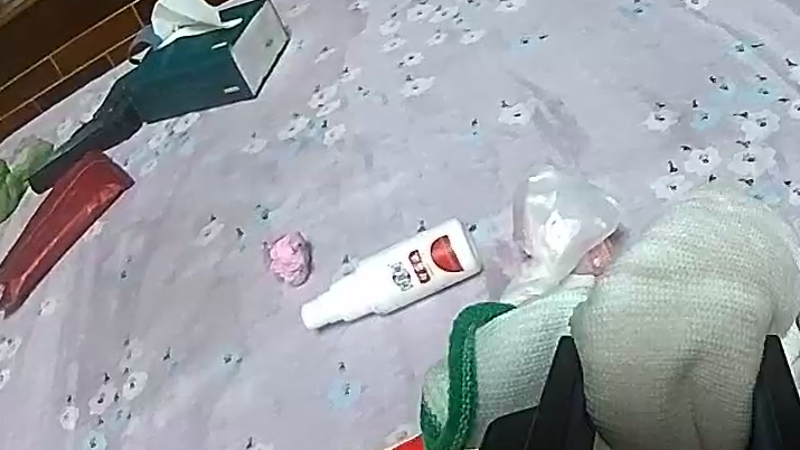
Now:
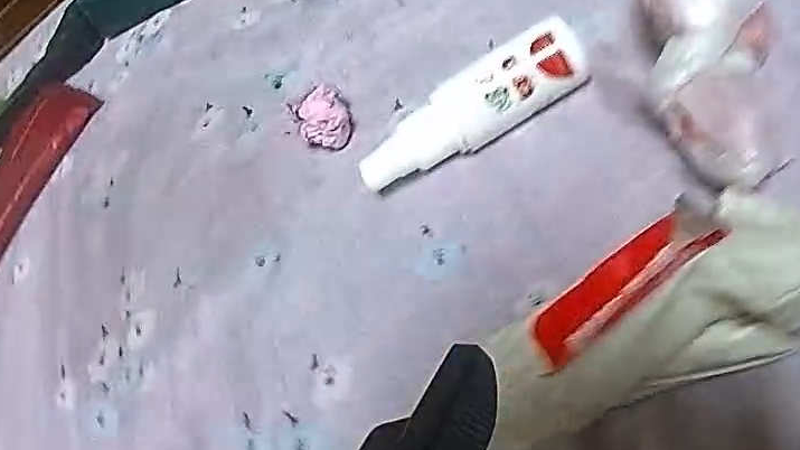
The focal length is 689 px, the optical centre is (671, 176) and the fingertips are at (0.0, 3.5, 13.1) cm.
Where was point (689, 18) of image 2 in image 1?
[536, 249]
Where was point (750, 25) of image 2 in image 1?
[595, 252]
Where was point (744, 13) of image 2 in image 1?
[589, 245]
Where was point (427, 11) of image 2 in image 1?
[384, 181]
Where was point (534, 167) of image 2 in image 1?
[423, 336]
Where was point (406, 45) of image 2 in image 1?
[362, 209]
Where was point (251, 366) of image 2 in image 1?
[206, 435]
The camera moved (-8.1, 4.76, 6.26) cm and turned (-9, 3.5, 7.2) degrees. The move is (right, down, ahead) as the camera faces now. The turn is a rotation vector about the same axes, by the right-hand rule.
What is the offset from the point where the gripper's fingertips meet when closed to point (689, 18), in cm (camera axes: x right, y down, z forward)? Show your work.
Same point in image 1: (536, 249)
Lens distortion: small
Without the rotation = (536, 249) rotated by (9, -3.5, -7.2) degrees = (496, 160)
Parallax in x = 496 − 689 = -193 px
Pixels from centre = 496 − 671 = -175 px
Depth = (focal length × move right − pixels from centre × move ahead) ÷ parallax = (689 × (-8.1) − (-175) × 6.26) ÷ (-193) = (-5580.9 − (-1095.5)) ÷ (-193) = -4485.4 ÷ (-193) = 23.2 cm
Right of the camera = (x − centre x) × depth ÷ focal length = (689 − 671) × 23.2 ÷ 689 = 0.6 cm
Down from the camera = (y − centre y) × depth ÷ focal length = (18 − 176) × 23.2 ÷ 689 = -5.3 cm
From the fingertips = (right, down, depth) − fingertips = (0.6, -5.3, 23.2) − (0.0, 3.5, 13.1) = (0.6, -8.8, 10.1) cm
Is that point where the fingertips would close? no
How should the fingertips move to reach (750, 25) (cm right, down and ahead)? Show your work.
Same point in image 1: (595, 252)
Lens distortion: small
Without the rotation = (595, 252) rotated by (9, -3.5, -7.2) degrees = (556, 155)
Parallax in x = 556 − 750 = -194 px
Pixels from centre = 556 − 671 = -115 px
Depth = (focal length × move right − pixels from centre × move ahead) ÷ parallax = (689 × (-8.1) − (-115) × 6.26) ÷ (-194) = (-5580.9 − (-719.9)) ÷ (-194) = -4861 ÷ (-194) = 25.1 cm
Right of the camera = (x − centre x) × depth ÷ focal length = (750 − 671) × 25.1 ÷ 689 = 2.9 cm
Down from the camera = (y − centre y) × depth ÷ focal length = (25 − 176) × 25.1 ÷ 689 = -5.5 cm
From the fingertips = (right, down, depth) − fingertips = (2.9, -5.5, 25.1) − (0.0, 3.5, 13.1) = (2.9, -9.0, 12.0) cm
Is that point where the fingertips would close? no
